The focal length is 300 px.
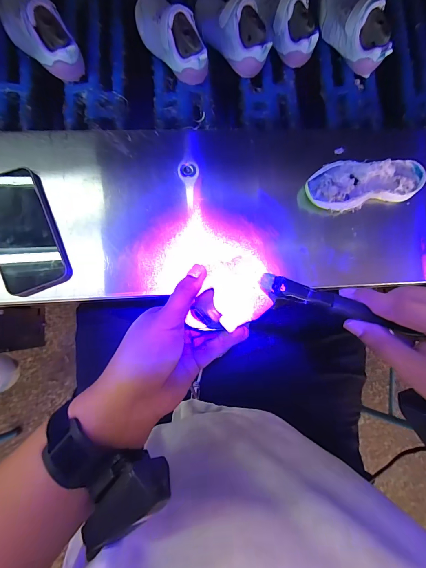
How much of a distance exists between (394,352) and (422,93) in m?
0.533

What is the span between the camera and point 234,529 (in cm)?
24.4

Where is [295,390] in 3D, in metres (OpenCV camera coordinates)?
(0.144, 0.185, 0.531)

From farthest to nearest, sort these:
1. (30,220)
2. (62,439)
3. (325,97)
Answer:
(325,97) → (30,220) → (62,439)

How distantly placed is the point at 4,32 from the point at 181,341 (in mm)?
573

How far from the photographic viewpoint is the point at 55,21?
16.43 inches

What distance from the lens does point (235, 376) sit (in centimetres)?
56.3

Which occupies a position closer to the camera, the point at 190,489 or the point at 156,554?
the point at 156,554

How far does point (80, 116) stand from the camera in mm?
477

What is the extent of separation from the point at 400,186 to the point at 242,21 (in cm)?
33.5

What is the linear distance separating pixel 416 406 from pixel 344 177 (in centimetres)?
28.7

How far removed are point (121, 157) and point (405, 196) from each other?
41.6 centimetres

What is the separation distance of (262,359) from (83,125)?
0.496m

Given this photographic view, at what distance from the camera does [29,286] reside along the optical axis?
1.317 feet

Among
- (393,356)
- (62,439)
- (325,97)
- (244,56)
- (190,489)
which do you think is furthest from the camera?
(325,97)

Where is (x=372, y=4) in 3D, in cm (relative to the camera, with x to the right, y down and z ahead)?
(24.0, -42.1, 43.9)

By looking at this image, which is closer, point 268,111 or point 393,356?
point 393,356

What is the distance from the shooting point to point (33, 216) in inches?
15.96

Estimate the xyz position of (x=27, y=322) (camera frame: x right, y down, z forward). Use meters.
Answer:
(-0.329, 0.067, 0.550)

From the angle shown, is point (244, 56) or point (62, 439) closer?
point (62, 439)

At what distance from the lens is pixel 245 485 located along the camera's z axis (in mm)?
294

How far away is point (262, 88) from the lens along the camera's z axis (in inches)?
19.53

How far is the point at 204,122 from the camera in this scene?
1.586ft
